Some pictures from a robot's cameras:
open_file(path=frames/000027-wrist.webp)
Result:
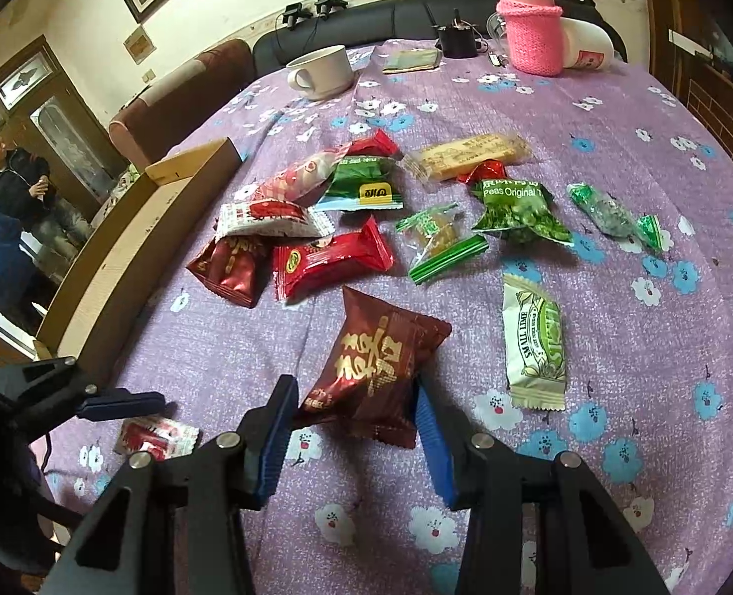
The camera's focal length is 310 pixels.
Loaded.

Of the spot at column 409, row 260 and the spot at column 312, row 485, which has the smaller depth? spot at column 312, row 485
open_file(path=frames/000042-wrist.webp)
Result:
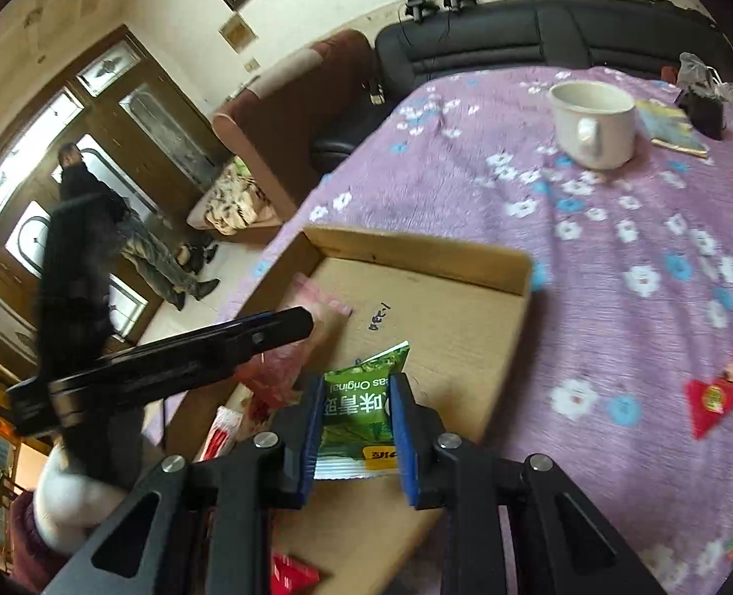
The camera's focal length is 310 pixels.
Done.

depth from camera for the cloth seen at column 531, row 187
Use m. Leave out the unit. 0.218
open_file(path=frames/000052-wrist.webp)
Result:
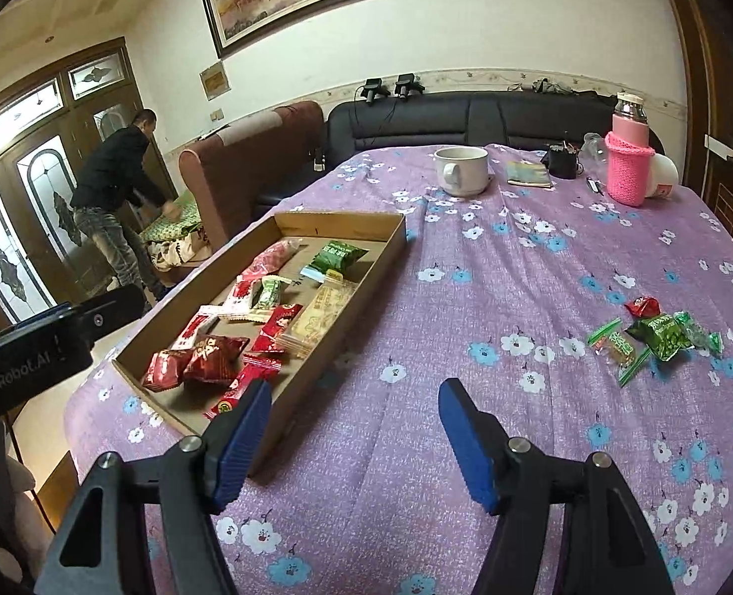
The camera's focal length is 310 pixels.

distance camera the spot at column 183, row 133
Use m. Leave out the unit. 2.261
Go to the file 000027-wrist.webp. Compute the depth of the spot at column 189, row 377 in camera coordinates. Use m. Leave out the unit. 0.160
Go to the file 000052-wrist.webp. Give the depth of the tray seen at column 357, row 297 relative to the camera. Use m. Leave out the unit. 0.246
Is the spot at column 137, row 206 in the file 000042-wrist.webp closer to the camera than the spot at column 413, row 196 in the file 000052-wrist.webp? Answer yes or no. No.
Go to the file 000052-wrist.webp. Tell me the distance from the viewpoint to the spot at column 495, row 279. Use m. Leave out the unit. 0.275
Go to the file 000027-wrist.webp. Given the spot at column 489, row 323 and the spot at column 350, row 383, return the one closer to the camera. spot at column 350, row 383
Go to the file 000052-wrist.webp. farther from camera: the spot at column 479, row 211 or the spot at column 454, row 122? spot at column 454, row 122
